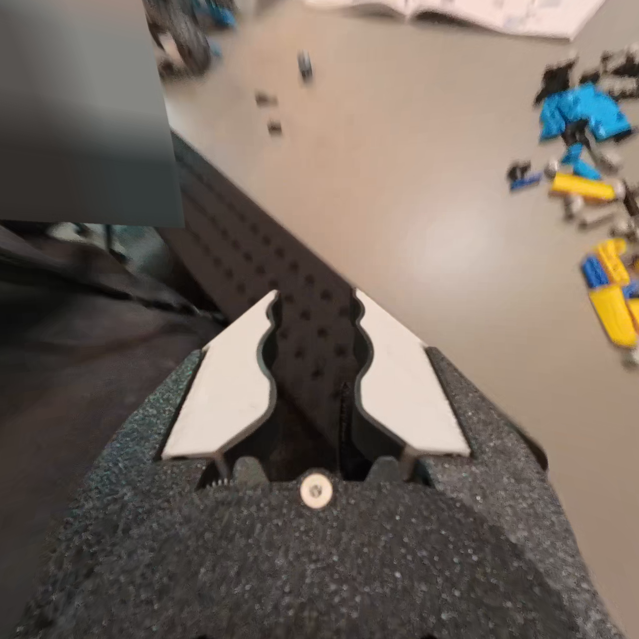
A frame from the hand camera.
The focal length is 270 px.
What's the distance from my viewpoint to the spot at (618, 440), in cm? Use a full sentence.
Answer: Relative to the camera, the spot at (618, 440) sits at a depth of 16.3 centimetres.
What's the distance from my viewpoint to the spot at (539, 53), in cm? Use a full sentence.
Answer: Relative to the camera, the spot at (539, 53) sits at a depth of 26.8 centimetres.
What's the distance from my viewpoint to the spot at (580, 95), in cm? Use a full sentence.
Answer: Relative to the camera, the spot at (580, 95) sits at a depth of 23.3 centimetres.
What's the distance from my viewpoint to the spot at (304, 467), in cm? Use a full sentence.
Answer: Relative to the camera, the spot at (304, 467) sits at a depth of 19.0 centimetres.
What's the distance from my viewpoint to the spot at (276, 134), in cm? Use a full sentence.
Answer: Relative to the camera, the spot at (276, 134) sits at a depth of 32.5 centimetres.
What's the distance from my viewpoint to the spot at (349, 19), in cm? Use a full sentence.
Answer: Relative to the camera, the spot at (349, 19) sits at a depth of 36.3 centimetres.
